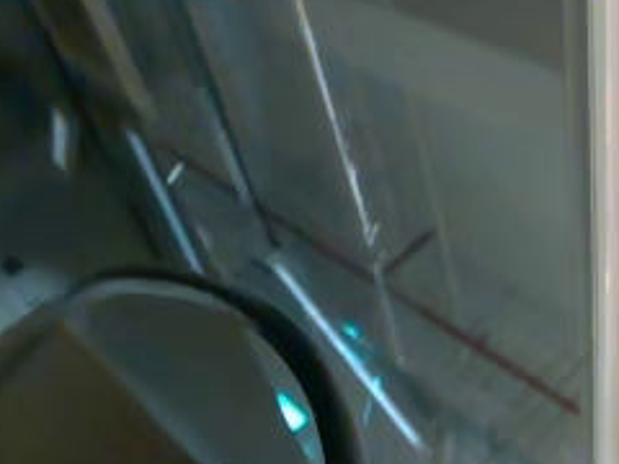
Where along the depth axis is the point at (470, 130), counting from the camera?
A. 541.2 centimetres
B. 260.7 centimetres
B.
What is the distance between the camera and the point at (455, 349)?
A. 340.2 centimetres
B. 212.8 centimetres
A.
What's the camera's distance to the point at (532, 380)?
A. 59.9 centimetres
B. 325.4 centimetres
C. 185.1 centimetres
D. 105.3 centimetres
B.
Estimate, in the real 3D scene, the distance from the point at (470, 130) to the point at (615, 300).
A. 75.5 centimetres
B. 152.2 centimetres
B.
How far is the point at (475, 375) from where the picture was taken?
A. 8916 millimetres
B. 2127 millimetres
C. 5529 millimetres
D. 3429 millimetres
D.
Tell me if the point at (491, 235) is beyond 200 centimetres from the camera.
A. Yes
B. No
A.
